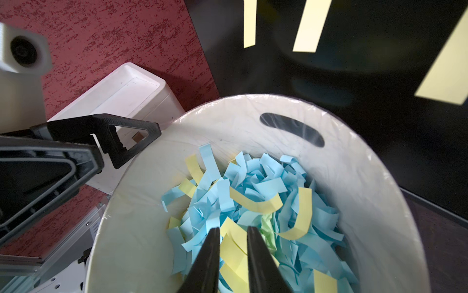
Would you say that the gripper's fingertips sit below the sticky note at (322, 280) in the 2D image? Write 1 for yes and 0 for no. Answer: 0.
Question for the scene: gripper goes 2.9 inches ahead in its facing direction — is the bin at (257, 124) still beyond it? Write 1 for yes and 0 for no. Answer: 1
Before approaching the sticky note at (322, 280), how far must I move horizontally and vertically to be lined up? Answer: 3.2 inches to the right and 3.2 inches down.
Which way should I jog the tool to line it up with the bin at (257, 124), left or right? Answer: Right, no doubt.
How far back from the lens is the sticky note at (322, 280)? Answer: About 5.8 inches from the camera.
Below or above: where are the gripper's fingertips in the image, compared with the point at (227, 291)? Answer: The gripper's fingertips appear above the point at (227, 291) in the image.
